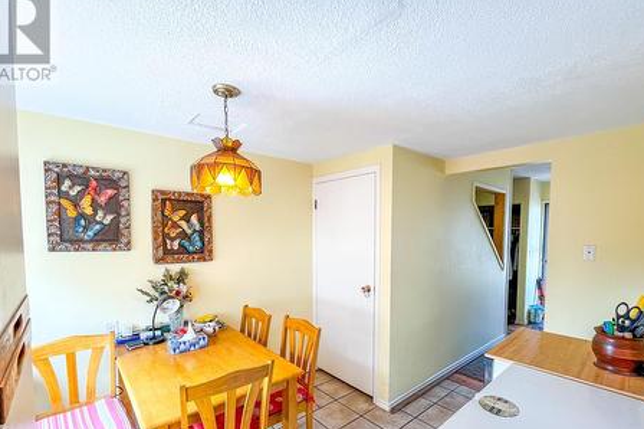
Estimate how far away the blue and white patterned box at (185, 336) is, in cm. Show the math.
Opposite edges: (167, 339), (209, 339)
True size parallel to the image plane ≈ 27.0 cm
Apparent size = 209 - 167 = 42 px
Focal length ≈ 310 px
Depth = focal length * true size / apparent size = 310 * 27.0 / 42 = 199.3 cm
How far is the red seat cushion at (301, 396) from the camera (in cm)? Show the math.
Opposite edges: (269, 405), (311, 392)
True size parallel to the image plane ≈ 26.7 cm
Apparent size = sqrt((311 - 269)^2 + (405 - 392)^2) = 44 px
Depth = focal length * true size / apparent size = 310 * 26.7 / 44 = 188.1 cm
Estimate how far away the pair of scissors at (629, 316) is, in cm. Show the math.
Opposite edges: (624, 302), (624, 333)
True size parallel to the image plane ≈ 14.2 cm
Apparent size = 333 - 302 = 31 px
Depth = focal length * true size / apparent size = 310 * 14.2 / 31 = 142.0 cm
